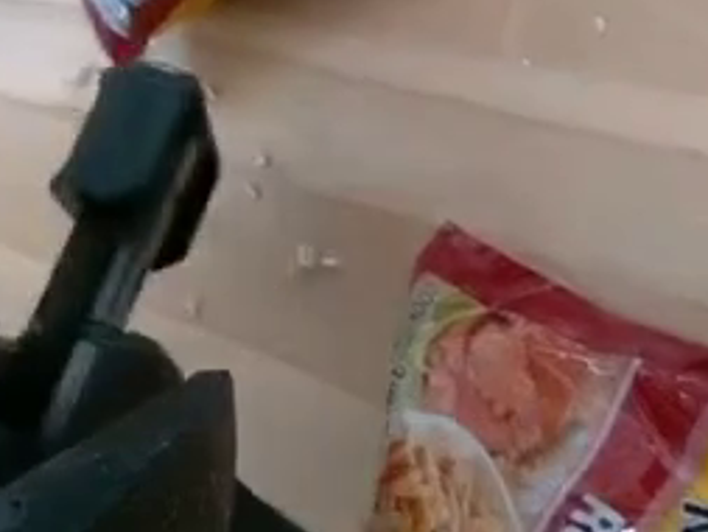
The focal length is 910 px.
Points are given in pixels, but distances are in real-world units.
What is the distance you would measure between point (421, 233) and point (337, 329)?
0.115 ft

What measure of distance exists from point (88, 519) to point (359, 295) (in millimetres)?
175

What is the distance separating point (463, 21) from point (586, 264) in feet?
0.236

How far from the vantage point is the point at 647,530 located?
166 mm

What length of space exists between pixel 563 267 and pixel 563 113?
38mm

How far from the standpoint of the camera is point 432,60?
0.238 m

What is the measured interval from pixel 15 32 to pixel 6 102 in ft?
0.080

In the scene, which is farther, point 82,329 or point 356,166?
point 356,166

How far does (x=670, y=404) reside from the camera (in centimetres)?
16.8

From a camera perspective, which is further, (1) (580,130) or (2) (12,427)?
(1) (580,130)

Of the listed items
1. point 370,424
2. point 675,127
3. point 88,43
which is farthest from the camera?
point 88,43

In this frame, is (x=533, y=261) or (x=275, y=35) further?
(x=275, y=35)

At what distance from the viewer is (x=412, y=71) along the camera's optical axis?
0.241 meters

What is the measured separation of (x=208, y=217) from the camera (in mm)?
271

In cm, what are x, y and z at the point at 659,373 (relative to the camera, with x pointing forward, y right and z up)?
(17.1, 5.9, -2.1)

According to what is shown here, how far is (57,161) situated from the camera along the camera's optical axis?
0.304 m

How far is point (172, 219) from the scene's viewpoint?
0.216m

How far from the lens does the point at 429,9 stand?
23.9 centimetres

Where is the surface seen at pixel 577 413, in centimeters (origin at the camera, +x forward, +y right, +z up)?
(17.7, 4.4, -2.9)

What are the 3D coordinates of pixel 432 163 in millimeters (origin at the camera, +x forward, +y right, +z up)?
(235, 21, 26)

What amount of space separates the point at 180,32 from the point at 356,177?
0.080 metres

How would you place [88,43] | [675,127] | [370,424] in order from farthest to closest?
[88,43]
[370,424]
[675,127]

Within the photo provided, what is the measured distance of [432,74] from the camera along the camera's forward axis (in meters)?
0.238
